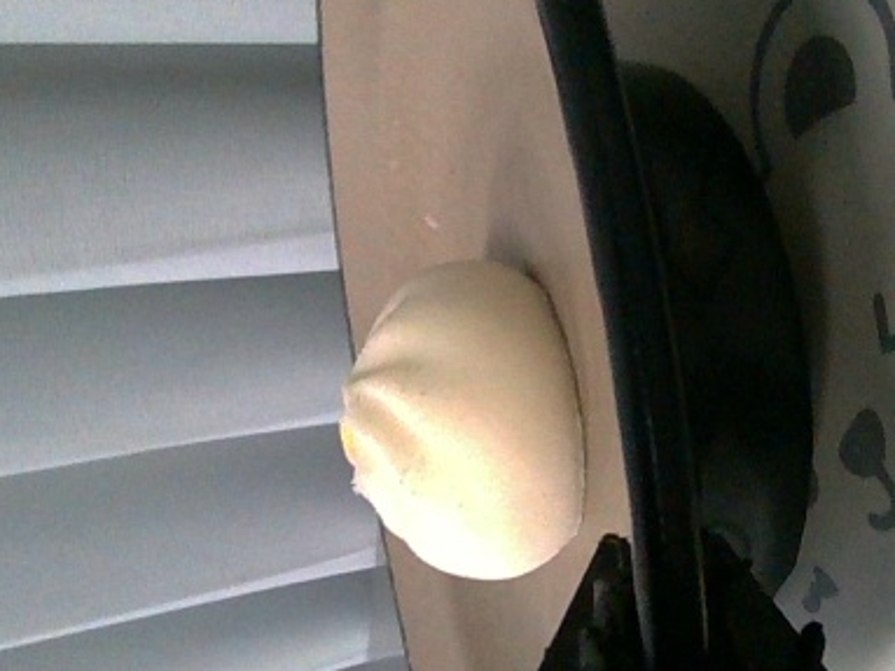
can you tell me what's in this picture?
a sideways view of a pale bun on a pinkish dish with a dark outside, with a patterned white surface under it and grey slats behind.
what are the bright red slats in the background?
the slats are grey, not red
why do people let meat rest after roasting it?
resting helps the meat hold onto its juices when you slice it.
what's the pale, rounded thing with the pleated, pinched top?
a bun
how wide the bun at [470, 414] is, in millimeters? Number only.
43
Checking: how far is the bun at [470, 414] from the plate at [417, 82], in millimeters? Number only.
85
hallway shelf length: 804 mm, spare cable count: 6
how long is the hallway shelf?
804 mm
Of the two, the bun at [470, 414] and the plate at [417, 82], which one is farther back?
plate
